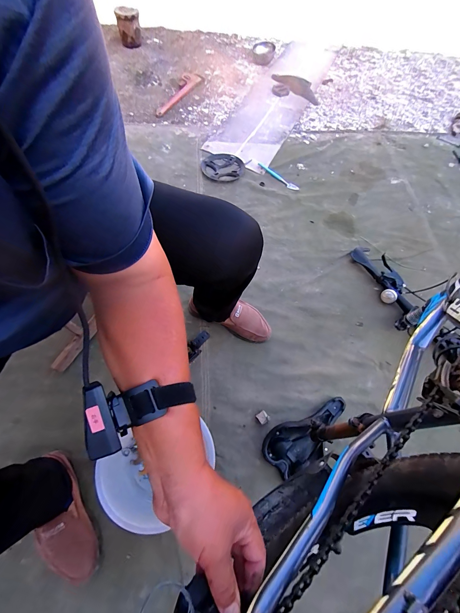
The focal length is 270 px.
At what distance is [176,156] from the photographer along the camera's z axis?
1148mm

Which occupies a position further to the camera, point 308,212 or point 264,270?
point 308,212

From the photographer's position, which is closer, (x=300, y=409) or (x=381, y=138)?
(x=300, y=409)

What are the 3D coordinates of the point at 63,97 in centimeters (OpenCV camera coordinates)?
(-8.8, -11.0, 14.2)

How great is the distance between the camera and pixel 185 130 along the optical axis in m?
1.257

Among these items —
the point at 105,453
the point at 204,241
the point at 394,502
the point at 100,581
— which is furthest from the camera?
the point at 100,581

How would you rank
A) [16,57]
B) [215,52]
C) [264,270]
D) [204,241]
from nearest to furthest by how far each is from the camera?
[16,57], [204,241], [264,270], [215,52]

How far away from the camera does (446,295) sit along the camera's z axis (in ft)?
2.236

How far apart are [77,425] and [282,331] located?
23.87 inches

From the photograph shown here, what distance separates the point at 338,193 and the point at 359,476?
1.052 metres

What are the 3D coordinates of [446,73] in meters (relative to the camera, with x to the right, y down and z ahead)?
(1.231, -1.320, 1.532)

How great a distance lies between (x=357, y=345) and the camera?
32.64 inches

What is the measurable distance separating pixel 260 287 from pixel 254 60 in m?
1.563

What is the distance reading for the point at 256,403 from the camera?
2.426 feet

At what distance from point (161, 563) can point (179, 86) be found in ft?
6.216

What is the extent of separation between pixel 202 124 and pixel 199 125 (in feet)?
0.060

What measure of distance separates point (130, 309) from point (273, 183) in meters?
1.037

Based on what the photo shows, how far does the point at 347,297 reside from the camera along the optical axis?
0.901 m

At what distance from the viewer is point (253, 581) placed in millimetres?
261

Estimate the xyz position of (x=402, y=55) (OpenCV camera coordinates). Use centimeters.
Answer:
(106.0, -153.9, 165.6)

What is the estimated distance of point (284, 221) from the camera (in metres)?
1.025

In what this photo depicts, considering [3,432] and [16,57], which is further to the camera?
[3,432]

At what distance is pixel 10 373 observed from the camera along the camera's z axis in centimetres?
71.0
